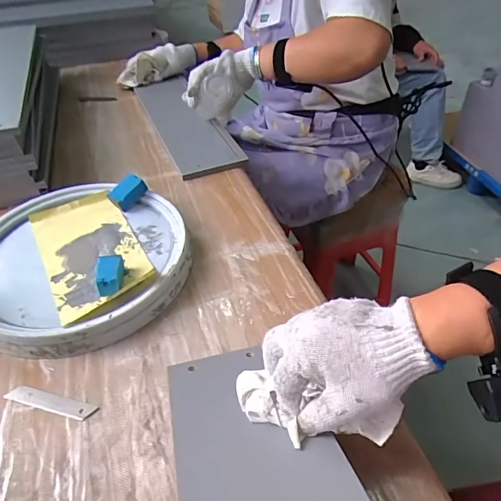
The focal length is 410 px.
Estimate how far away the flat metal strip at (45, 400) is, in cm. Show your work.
Edges: (10, 391), (91, 414)
Actual size ≈ 8.8 cm
Size in the image = √((91 - 10)² + (414 - 391)²) = 84 px
Depth = focal length × actual size / size in the image = 410 × 8.8 / 84 = 43.0 cm
